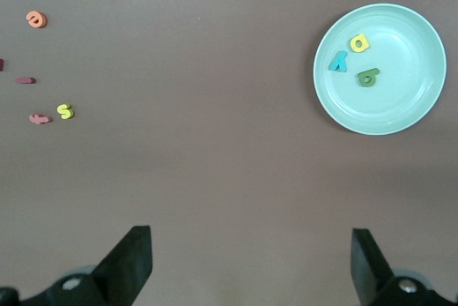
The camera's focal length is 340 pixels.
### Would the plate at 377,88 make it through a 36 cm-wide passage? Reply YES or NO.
YES.

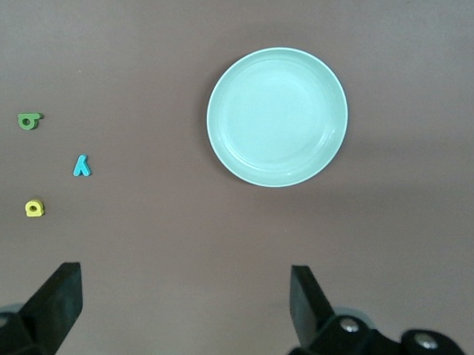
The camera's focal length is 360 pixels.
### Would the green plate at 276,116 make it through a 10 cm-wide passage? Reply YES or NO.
NO.

